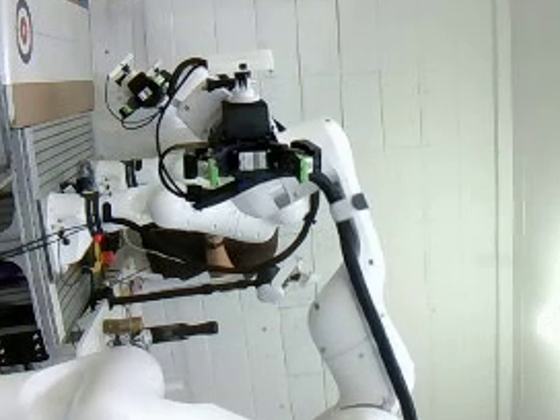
### How much further from the lens than the surface at <101, 410> is the surface at <40, 243>? (in centimetres) Just the number.
112

### From where this photo was taken, how far away is the surface at <423, 289>? (in centimetres) Just the number.
389

### Find the distance between the surface at <73, 258> and the camera. (in centimetres) Just the number.
200

### Please report the distance between the lens and the surface at <503, 338>. (in centimetres) Just the number.
401

### distance camera the surface at <480, 64>
(in centimetres) Just the number.
370

### Camera distance of the surface at <472, 134>? (in centimetres) Just the number.
376

